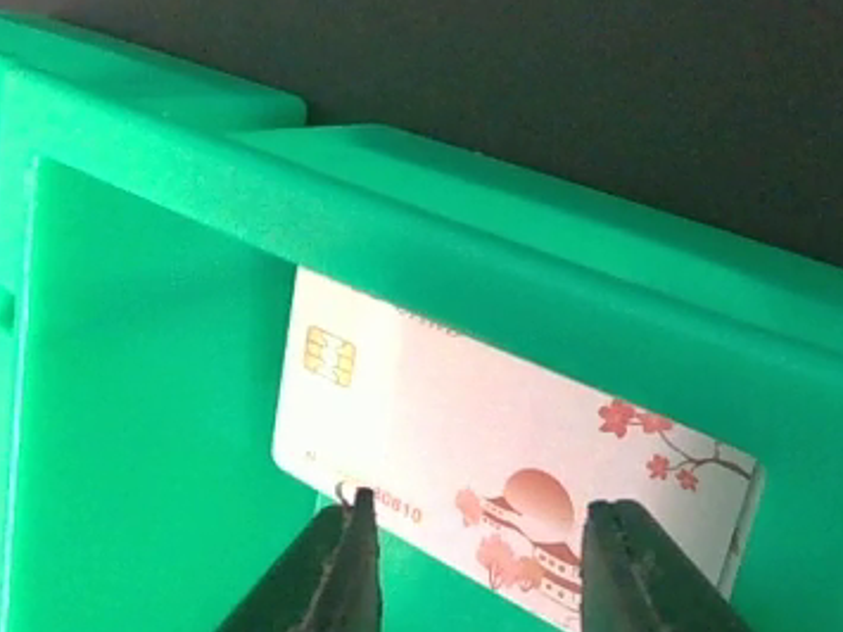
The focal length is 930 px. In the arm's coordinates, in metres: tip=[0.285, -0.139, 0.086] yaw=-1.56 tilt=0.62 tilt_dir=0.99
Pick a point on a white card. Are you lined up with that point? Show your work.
White card: pixel (483, 450)
Going straight down, the gripper lands at: (634, 430)
Error right in the picture ≈ -0.025 m
Error up in the picture ≈ -0.009 m
Picture right, in the arm's axes = (cos(yaw), sin(yaw)) = (cos(-1.56), sin(-1.56)) = (0.011, -1.000)
Picture up, in the arm's axes = (-sin(yaw), cos(yaw)) = (1.000, 0.011)
Move = error right × picture right + error up × picture up = -0.025 × (0.011, -1.000) + (-0.009) × (1.000, 0.011) = (-0.009, 0.025) m
Target = tip + move = (0.285, -0.139) + (-0.009, 0.025) = (0.276, -0.114) m
Distance to move = √((-0.009)² + 0.025²) = 0.027 m
Lined up (within 0.02 m)? 0.027 ≥ 0.02, so no
